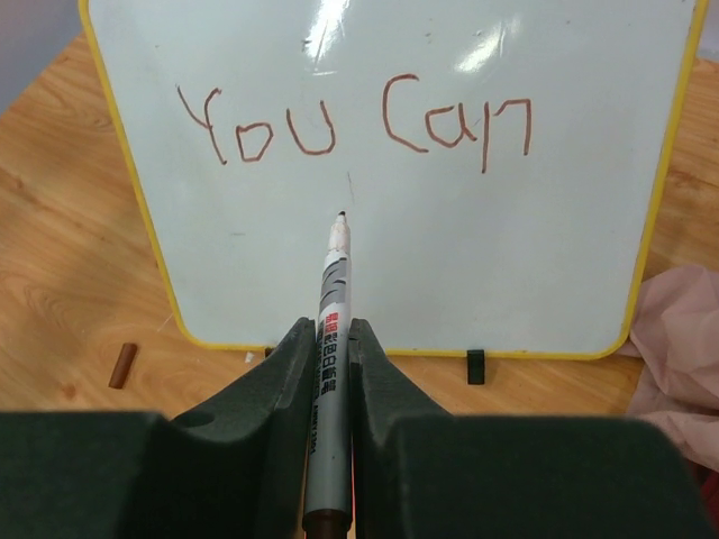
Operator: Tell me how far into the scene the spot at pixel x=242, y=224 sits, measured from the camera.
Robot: The spot at pixel x=242, y=224 sits about 34.4 centimeters away.
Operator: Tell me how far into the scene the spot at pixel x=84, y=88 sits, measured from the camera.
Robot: The spot at pixel x=84, y=88 sits about 60.2 centimeters away.
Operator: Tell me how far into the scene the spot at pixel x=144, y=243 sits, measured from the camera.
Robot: The spot at pixel x=144, y=243 sits about 49.3 centimeters away.
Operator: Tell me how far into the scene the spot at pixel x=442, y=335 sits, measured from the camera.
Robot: The spot at pixel x=442, y=335 sits about 36.1 centimeters away.
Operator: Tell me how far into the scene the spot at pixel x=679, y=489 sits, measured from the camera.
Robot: The spot at pixel x=679, y=489 sits about 3.1 centimeters away.
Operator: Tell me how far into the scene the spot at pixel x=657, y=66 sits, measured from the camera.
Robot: The spot at pixel x=657, y=66 sits about 25.8 centimeters away.
